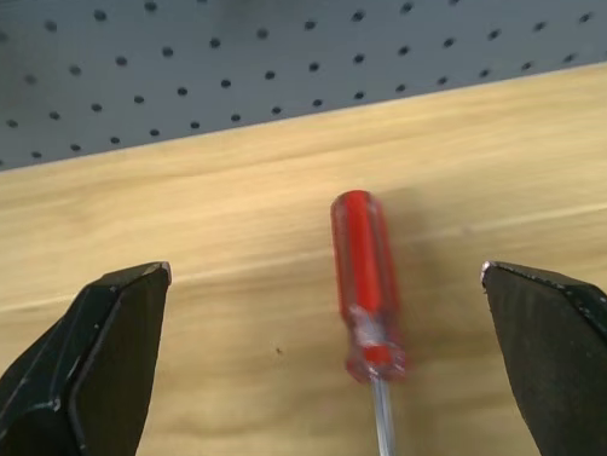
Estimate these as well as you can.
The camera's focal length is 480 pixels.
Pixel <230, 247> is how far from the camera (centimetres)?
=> 23.5 centimetres
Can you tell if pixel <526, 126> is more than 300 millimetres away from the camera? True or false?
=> False
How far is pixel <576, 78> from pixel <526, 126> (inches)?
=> 1.9 inches
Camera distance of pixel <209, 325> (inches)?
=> 8.3 inches
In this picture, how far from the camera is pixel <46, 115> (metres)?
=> 0.264 metres
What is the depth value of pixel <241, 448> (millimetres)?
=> 178 millimetres
